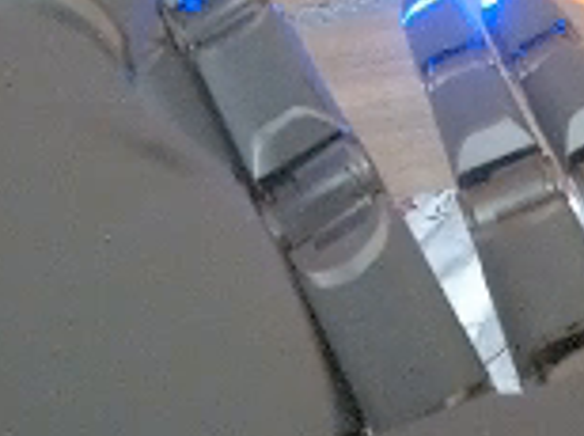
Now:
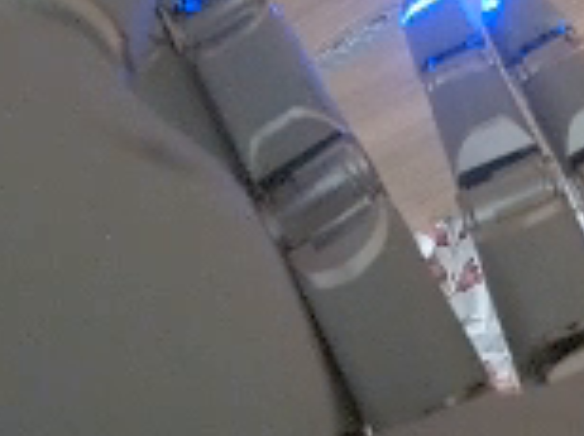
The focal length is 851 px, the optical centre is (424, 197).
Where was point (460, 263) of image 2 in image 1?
hidden
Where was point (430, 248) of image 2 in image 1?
hidden
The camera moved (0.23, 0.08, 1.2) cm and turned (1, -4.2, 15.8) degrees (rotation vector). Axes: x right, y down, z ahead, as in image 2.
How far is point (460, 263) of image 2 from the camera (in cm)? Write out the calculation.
Same point in image 1: hidden, so can't triangulate
Depth by eye: about 63.2 cm
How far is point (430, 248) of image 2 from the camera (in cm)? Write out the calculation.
Same point in image 1: hidden, so can't triangulate
Depth by eye: about 64.8 cm
